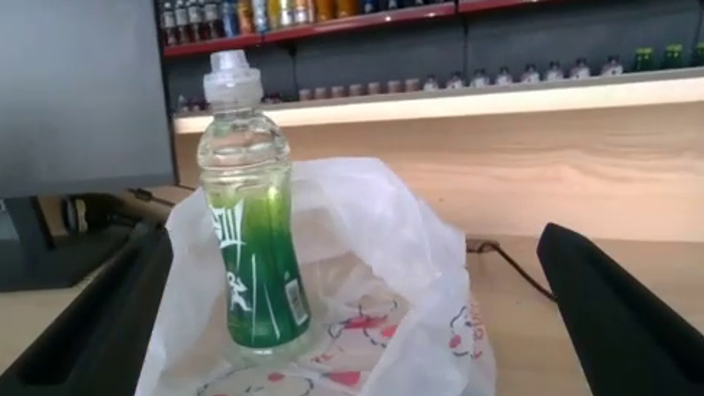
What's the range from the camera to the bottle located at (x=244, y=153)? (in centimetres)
34.9 cm
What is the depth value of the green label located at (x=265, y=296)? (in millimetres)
387 mm
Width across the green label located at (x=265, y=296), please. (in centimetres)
5.8 cm
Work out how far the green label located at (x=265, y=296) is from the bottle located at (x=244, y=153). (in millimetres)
115 mm
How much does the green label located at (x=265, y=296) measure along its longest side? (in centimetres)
12.7 cm
